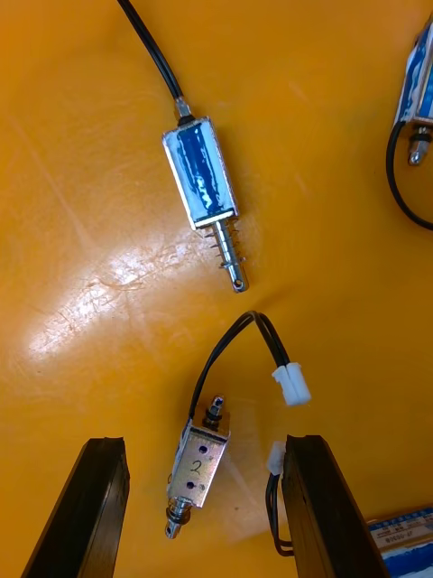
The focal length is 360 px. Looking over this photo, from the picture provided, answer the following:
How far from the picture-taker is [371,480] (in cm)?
13.1

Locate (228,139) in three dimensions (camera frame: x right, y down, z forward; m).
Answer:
(0.007, -0.046, 0.116)

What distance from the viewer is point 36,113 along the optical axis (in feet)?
0.400

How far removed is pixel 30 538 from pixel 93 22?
0.660ft

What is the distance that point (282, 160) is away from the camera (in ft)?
0.379

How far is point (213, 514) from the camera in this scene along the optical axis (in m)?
0.139

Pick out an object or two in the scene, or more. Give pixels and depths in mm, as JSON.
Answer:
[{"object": "yellow bin", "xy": [80, 181], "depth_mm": 124}]

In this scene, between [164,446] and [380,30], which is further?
[164,446]

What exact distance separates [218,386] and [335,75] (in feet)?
0.365

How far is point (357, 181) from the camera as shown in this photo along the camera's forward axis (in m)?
0.114

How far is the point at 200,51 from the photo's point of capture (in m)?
0.113

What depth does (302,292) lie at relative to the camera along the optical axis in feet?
0.399

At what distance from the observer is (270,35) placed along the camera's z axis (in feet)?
0.362

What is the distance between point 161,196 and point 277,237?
42 mm

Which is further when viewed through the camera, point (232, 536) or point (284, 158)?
point (232, 536)

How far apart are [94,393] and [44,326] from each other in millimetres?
32

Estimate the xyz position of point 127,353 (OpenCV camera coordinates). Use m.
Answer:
(-0.030, 0.027, 0.132)
